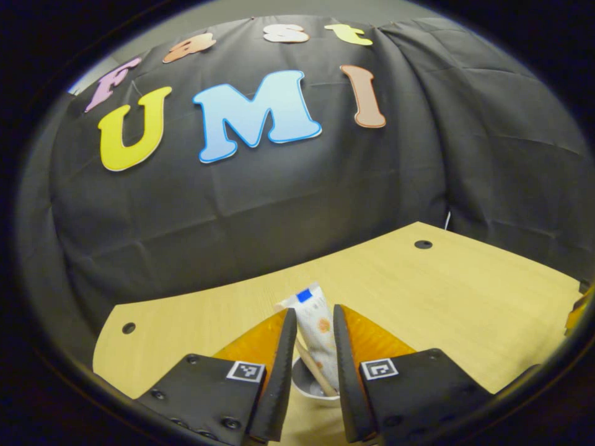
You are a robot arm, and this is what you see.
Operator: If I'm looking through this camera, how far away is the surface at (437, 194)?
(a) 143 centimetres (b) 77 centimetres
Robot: b
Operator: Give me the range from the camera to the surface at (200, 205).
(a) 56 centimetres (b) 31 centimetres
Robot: a
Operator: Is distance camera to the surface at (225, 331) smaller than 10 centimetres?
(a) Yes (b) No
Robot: b
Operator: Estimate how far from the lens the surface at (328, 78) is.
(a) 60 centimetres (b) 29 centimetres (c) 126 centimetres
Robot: a
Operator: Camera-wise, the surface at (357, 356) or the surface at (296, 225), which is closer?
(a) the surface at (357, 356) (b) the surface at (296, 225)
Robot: a
